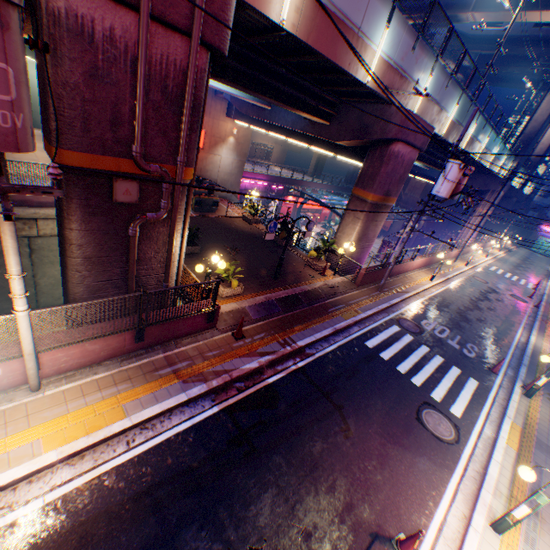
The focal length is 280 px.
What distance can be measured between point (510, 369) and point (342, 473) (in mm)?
11956

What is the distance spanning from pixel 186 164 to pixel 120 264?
3.44 meters

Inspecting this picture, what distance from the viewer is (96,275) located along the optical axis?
7703mm

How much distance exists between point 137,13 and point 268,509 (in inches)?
415

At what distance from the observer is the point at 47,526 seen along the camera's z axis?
476 centimetres

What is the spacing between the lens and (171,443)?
21.1 ft

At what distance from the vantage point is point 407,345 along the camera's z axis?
12.9 metres

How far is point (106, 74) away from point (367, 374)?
11524 mm

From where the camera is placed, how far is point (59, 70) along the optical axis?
17.2ft

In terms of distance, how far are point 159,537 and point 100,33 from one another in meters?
9.52

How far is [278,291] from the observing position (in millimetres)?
13039

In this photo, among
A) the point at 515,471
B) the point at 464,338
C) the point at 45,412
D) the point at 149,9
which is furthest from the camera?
the point at 464,338

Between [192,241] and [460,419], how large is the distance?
13.6 m

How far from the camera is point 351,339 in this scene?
12086 mm

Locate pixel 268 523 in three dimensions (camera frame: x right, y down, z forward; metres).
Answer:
(-0.13, 5.11, 5.64)

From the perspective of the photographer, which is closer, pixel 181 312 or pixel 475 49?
pixel 181 312

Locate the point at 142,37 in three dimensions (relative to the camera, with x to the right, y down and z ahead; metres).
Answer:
(-2.66, -4.76, 5.51)

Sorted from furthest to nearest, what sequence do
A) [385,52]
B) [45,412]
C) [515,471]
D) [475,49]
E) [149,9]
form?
[475,49], [385,52], [515,471], [45,412], [149,9]

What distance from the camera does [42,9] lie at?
482 cm

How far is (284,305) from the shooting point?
12.3 meters

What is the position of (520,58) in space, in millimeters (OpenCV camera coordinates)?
(35938, -31659, 40281)

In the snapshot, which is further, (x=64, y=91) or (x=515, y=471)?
(x=515, y=471)
